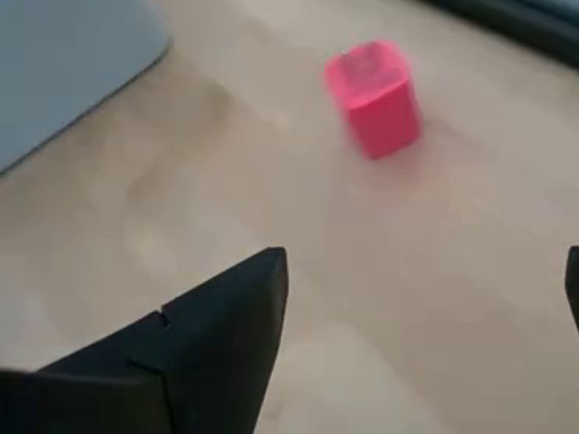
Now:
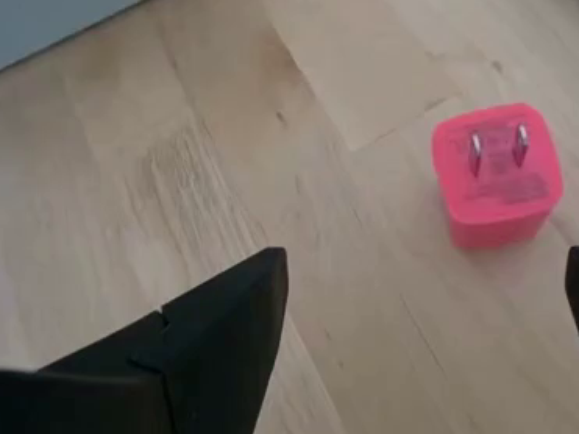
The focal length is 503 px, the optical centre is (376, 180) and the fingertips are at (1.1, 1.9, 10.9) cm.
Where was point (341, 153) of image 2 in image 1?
[276, 133]
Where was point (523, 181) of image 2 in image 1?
[387, 74]
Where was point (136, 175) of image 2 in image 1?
[132, 196]
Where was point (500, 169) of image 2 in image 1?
[371, 73]
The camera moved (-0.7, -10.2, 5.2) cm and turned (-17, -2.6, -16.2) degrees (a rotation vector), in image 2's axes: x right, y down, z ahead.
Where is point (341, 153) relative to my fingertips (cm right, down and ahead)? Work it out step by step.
Match in image 1: (276, 133)
Lens distortion: small
Without the rotation = (276, 133) rotated by (17, 2.6, 16.2) degrees = (333, -50)
Disparity in y = -50 − 153 = -203 px
Pixels from centre = -50 − 180 = -230 px
Depth = (focal length × move down − pixels from centre × move ahead) ÷ disparity = (503 × (-10.2) − (-230) × 5.2) ÷ (-203) = (-5130.6 − (-1196)) ÷ (-203) = -3934.6 ÷ (-203) = 19.4 cm
Right of the camera = (x − centre x) × depth ÷ focal length = (341 − 376) × 19.4 ÷ 503 = -1.3 cm
Down from the camera = (y − centre y) × depth ÷ focal length = (153 − 180) × 19.4 ÷ 503 = -1.0 cm
From the fingertips = (right, down, depth) − fingertips = (-1.3, -1.0, 19.4) − (1.1, 1.9, 10.9) = (-2.4, -2.9, 8.5) cm
Is that point where the fingertips would close? no
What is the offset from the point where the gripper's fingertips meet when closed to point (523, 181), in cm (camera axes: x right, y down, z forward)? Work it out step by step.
Match in image 1: (387, 74)
Lens distortion: small
Without the rotation = (387, 74) rotated by (17, 2.6, 16.2) degrees = (468, -84)
Disparity in y = -84 − 181 = -265 px
Pixels from centre = -84 − 180 = -264 px
Depth = (focal length × move down − pixels from centre × move ahead) ÷ disparity = (503 × (-10.2) − (-264) × 5.2) ÷ (-265) = (-5130.6 − (-1372.8)) ÷ (-265) = -3757.8 ÷ (-265) = 14.2 cm
Right of the camera = (x − centre x) × depth ÷ focal length = (523 − 376) × 14.2 ÷ 503 = 4.1 cm
Down from the camera = (y − centre y) × depth ÷ focal length = (181 − 180) × 14.2 ÷ 503 = 0.0 cm
From the fingertips = (right, down, depth) − fingertips = (4.1, 0.0, 14.2) − (1.1, 1.9, 10.9) = (3.0, -1.9, 3.3) cm
Is that point where the fingertips would close? no
